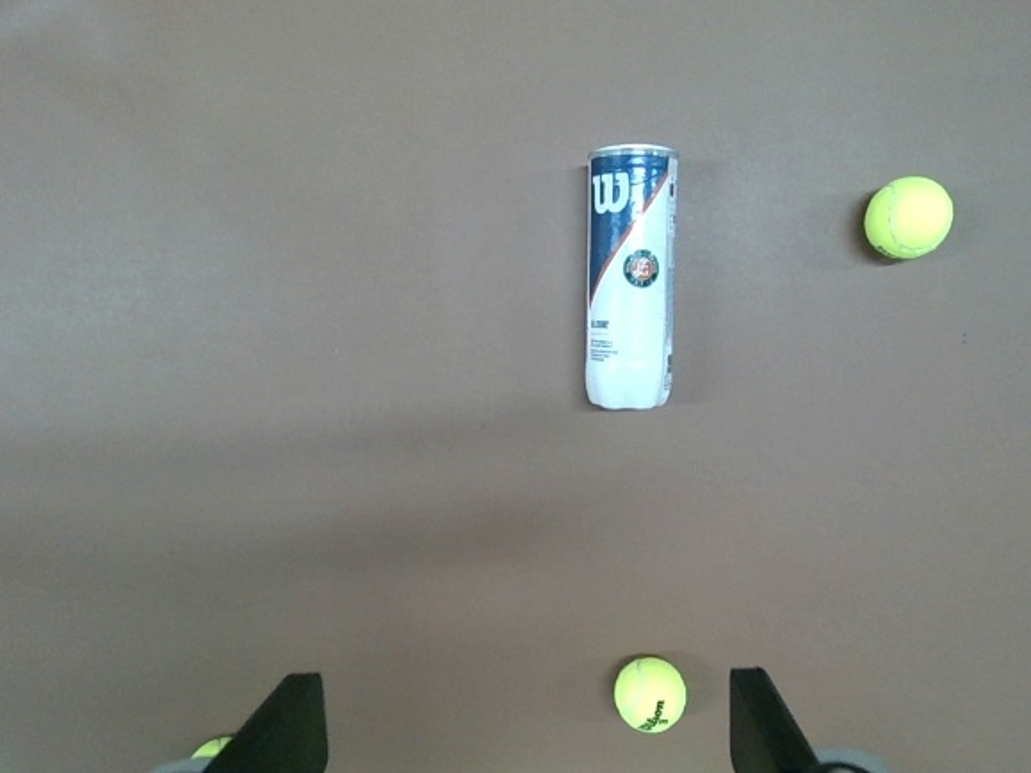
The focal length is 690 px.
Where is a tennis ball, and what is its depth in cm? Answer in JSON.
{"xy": [909, 221], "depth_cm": 54.8}
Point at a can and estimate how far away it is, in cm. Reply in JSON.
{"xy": [631, 230], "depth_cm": 54.6}
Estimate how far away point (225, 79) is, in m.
0.597
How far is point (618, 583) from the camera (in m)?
0.670
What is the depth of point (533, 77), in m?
0.588
